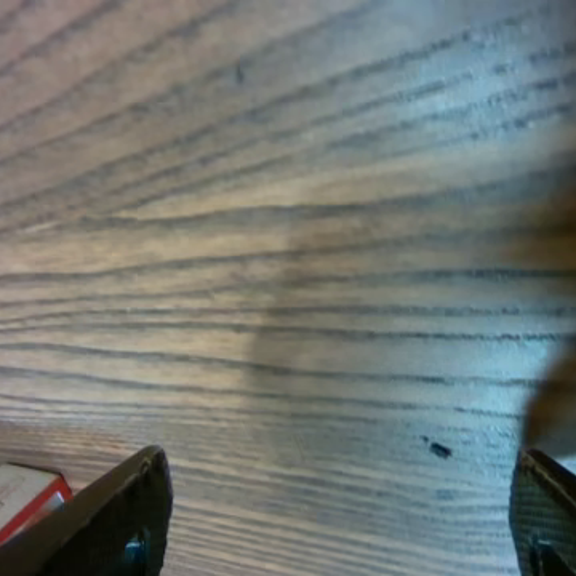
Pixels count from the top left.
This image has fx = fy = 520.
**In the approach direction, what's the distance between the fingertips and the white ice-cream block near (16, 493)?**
Around 2.1 in to go.

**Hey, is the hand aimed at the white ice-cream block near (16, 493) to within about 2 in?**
No.

